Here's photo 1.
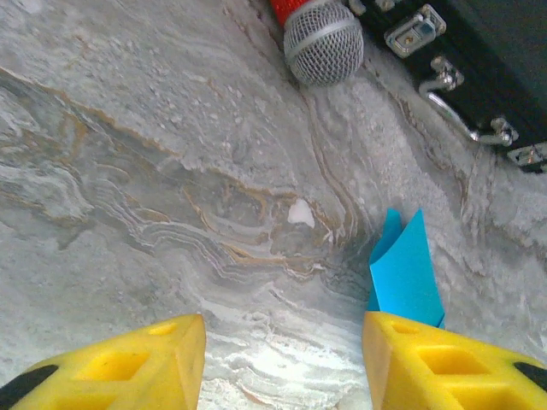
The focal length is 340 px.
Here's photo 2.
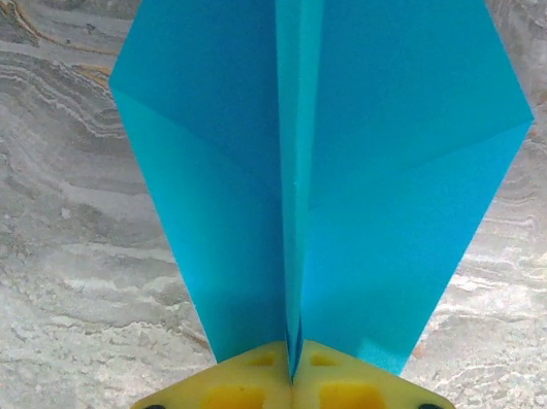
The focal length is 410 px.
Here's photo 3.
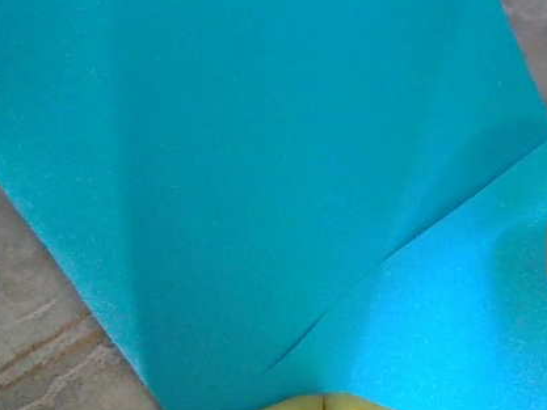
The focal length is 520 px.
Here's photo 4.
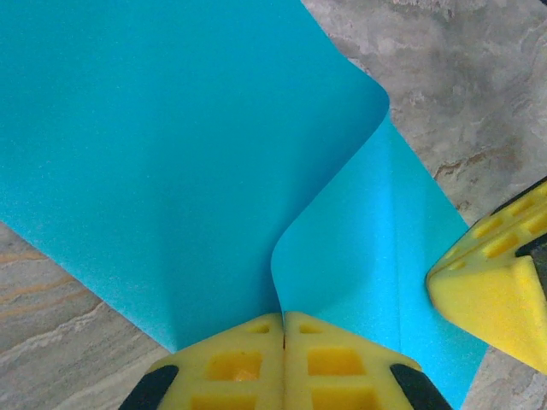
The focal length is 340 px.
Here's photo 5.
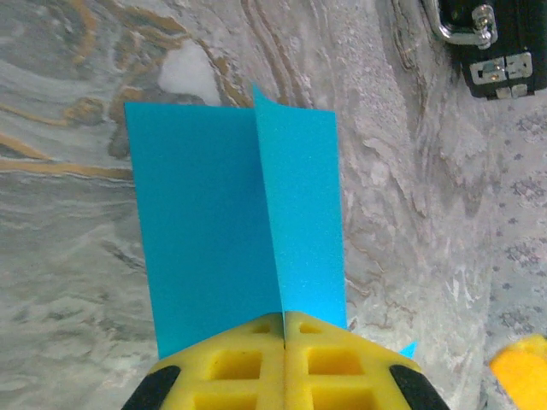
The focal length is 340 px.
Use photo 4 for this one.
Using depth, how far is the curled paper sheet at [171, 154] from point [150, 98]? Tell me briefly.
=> Roughly 1.4 centimeters in a straight line.
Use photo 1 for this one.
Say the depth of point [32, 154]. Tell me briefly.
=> Its depth is about 14.9 centimeters.
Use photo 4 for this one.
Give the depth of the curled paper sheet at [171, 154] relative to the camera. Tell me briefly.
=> Around 8.3 centimeters.
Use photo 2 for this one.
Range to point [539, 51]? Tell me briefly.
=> Around 12.9 centimeters.
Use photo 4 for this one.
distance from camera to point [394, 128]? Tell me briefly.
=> About 11.4 centimeters.
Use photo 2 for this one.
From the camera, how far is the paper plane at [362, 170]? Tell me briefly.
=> Close to 6.8 centimeters.
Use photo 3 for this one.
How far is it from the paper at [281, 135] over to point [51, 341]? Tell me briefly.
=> 4.4 centimeters
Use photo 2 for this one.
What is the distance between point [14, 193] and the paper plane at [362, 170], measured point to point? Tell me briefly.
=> My estimate is 9.4 centimeters.
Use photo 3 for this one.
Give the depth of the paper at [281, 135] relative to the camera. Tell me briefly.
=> 8.3 centimeters.
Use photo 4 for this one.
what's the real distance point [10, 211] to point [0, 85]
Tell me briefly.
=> About 2.6 centimeters, straight-line.
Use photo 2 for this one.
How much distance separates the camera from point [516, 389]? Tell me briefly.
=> It's 13.9 centimeters away.
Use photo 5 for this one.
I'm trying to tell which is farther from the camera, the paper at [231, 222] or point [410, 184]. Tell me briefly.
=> Point [410, 184] sits farther back.
